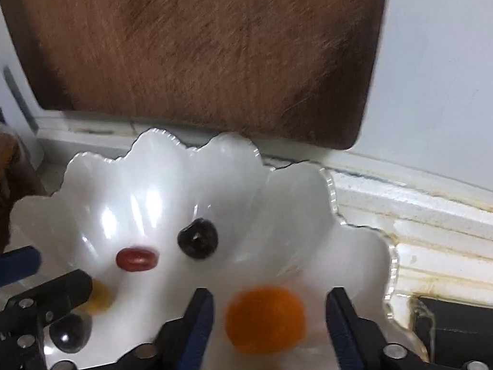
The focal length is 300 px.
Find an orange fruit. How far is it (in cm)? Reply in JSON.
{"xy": [265, 319], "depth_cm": 14.9}
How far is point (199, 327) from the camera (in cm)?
9.5
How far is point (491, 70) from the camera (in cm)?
11.2
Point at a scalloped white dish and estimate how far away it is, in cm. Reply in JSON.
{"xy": [151, 192], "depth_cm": 21.0}
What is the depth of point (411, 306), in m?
0.191
